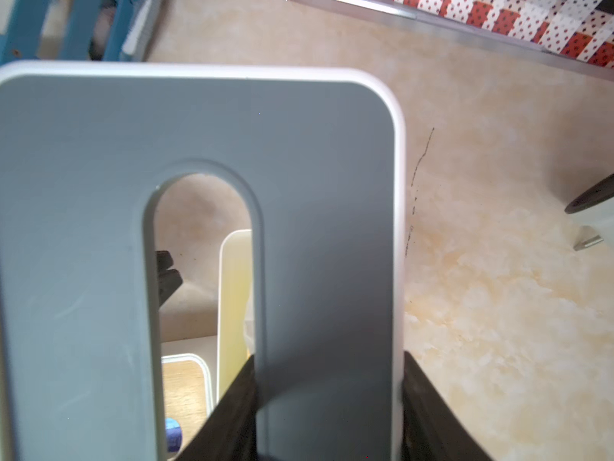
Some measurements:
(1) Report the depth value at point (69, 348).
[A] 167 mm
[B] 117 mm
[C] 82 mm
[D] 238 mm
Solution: C
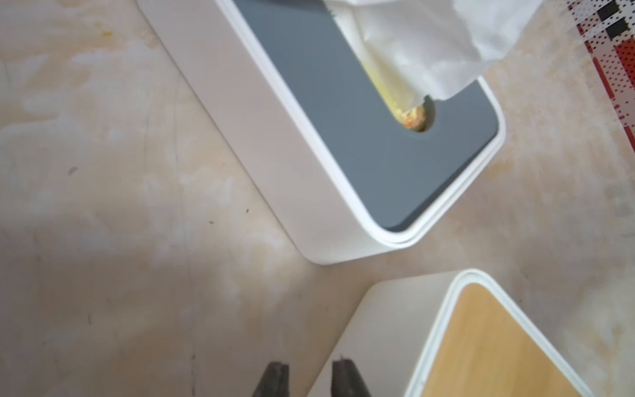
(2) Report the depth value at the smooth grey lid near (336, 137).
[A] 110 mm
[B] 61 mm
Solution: A
